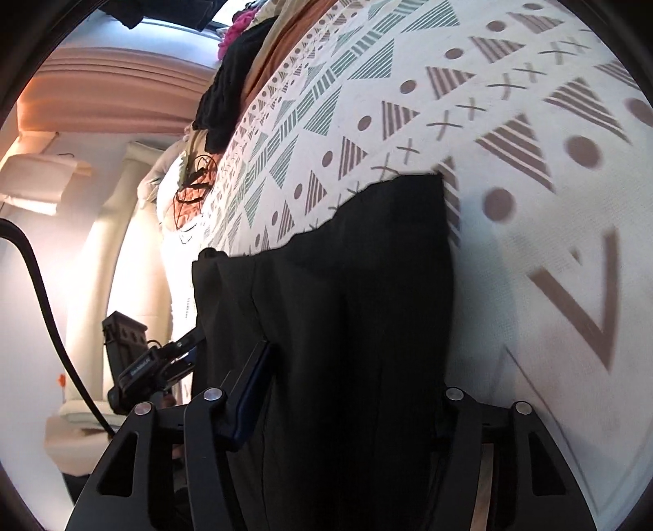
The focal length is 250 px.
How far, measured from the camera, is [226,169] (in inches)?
23.86

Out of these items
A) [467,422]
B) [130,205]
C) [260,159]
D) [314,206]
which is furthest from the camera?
[130,205]

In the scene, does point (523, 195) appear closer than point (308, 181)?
Yes

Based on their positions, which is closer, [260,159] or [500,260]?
[500,260]

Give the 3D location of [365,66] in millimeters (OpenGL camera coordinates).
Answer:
(37, 220, -185)

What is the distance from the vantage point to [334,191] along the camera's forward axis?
18.3cm

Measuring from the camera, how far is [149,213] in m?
1.224

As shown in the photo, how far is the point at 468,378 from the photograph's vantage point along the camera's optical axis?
85mm

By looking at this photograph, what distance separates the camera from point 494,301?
0.080m

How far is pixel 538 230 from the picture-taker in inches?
2.63

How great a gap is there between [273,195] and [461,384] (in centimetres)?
27.0

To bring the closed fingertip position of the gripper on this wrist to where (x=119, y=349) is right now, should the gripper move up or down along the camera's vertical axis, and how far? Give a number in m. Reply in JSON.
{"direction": "down", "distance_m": 0.057}

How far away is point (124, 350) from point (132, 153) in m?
1.847

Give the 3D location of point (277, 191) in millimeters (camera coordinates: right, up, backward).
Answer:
(-61, 105, -276)

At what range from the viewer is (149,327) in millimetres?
1053

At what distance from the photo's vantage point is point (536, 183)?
6.8 cm

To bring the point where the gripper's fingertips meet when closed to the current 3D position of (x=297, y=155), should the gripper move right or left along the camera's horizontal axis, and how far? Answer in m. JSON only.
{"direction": "left", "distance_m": 0.037}

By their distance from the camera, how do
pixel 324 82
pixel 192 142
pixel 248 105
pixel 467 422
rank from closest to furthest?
pixel 467 422 < pixel 324 82 < pixel 248 105 < pixel 192 142

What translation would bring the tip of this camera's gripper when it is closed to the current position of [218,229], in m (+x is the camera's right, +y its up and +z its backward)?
(-0.261, 0.158, -0.406)

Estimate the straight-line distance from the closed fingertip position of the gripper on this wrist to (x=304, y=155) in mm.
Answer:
203

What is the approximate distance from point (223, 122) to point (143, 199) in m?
0.933

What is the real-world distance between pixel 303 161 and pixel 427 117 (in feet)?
0.481

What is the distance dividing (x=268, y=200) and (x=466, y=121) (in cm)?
24.7

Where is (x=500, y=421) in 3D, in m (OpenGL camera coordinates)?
(0.058, -0.047, -0.061)

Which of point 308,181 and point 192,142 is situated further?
point 192,142

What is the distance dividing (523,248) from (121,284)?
1.552m

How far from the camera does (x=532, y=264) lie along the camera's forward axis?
6.8 centimetres
